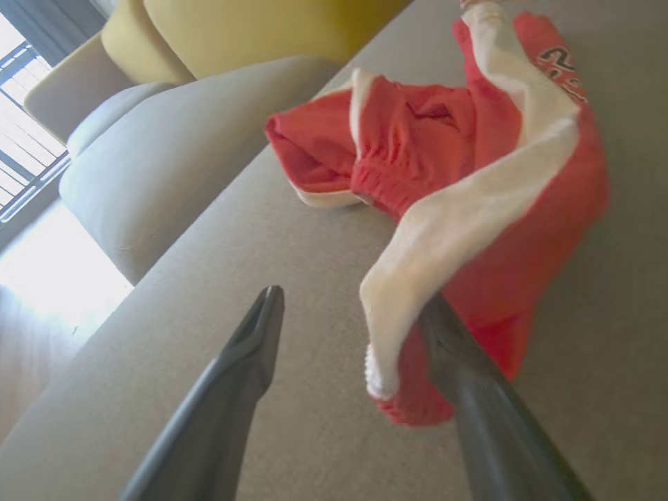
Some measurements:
depth from camera for the point at (365, 119)
Give it in cm.
18.7 cm
For the log: distance between the point at (454, 469) and the point at (229, 30) in cm?
111.5 cm
For my depth test, please say which of the point at (24, 380) and the point at (454, 469) is the farther object.
the point at (24, 380)
Which is farther out, the point at (600, 297) or the point at (229, 30)?
the point at (229, 30)
What is the direct line distance between the point at (24, 380) and the point at (121, 163) in cm?
92.0 cm
For this image, determine the depth of the point at (39, 71). Give it in cm.
259.3 cm
Along the viewing direction, how far away is the point at (121, 163) in cm?
81.9 cm
Let me check the distance from the point at (600, 297) to the point at (365, 119). Give it in cm.
14.2 cm
